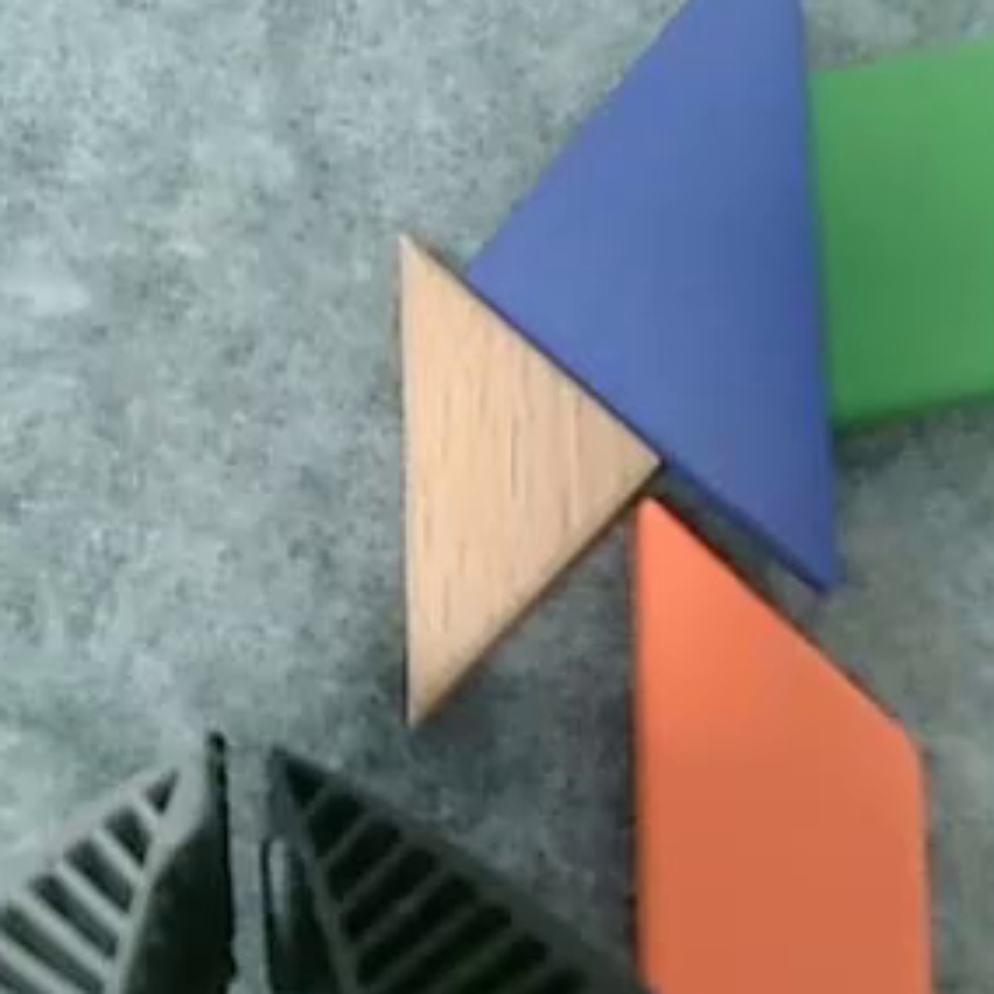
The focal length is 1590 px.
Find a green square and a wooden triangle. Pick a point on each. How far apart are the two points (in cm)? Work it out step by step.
Green square: at (964, 222), depth ≈ 14.3 cm
Wooden triangle: at (495, 463), depth ≈ 13.5 cm
Difference across the image ≈ 4.8 cm
Depth difference = 14.3 − 13.5 = 0.8 cm
Total distance = √(difference across the image² + depth difference²) = √(4.8² + 0.8²) = 4.9 cm
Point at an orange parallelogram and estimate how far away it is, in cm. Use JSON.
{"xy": [782, 852], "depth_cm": 12.8}
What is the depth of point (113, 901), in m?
0.111
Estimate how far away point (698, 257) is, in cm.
13.6
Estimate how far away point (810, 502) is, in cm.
13.4
